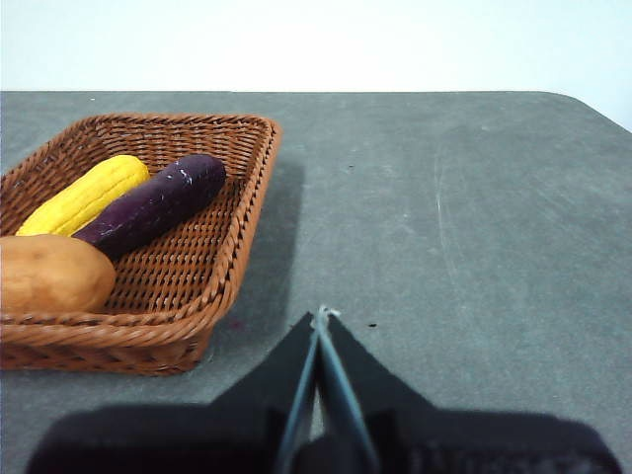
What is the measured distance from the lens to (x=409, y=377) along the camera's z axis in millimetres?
257

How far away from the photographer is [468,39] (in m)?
0.67

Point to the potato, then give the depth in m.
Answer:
(49,276), 0.229 m

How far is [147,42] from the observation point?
0.67m

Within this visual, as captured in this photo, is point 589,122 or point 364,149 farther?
point 589,122

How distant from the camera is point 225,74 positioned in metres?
0.70

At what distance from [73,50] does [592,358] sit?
0.76 m

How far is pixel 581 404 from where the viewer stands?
0.24 meters

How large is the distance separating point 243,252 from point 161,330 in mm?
65

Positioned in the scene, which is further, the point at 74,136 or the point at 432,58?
the point at 432,58

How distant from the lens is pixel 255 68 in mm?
691

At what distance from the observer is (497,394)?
0.25m

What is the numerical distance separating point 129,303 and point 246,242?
9.8cm

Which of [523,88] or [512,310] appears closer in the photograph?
[512,310]

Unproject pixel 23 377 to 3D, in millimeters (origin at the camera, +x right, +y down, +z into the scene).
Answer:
(-171, 81, 254)

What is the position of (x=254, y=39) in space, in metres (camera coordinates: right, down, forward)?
(-0.104, -0.292, 0.666)

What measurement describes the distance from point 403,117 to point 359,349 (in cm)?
55.9

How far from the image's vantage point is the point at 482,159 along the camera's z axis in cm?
50.2
